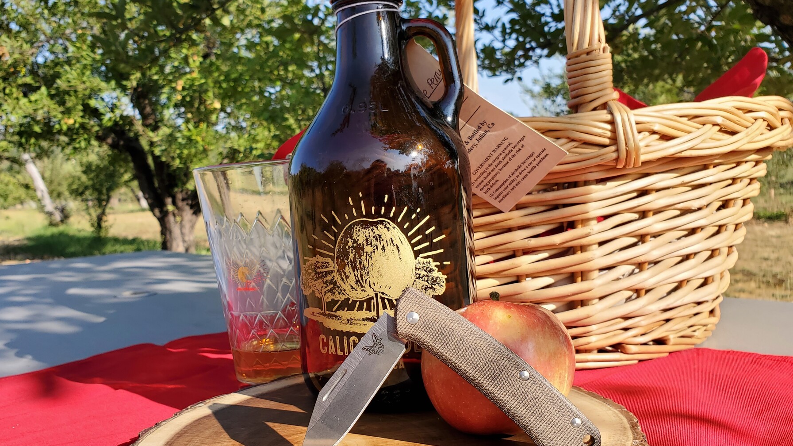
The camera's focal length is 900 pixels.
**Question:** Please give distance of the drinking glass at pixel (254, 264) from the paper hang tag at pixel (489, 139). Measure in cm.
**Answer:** approx 16.1cm

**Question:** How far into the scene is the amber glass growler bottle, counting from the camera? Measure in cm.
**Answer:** I'd say 42.9cm.

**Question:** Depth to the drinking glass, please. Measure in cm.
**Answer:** Around 55.5cm.

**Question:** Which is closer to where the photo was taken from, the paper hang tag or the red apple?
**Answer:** The red apple is in front.

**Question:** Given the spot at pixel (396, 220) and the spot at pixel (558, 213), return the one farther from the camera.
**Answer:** My answer is the spot at pixel (558, 213).

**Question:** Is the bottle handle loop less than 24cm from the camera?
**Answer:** no

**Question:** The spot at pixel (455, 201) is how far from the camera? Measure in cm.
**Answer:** It's about 44.9cm away.

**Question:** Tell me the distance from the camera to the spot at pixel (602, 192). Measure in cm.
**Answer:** The depth is 52.1cm.

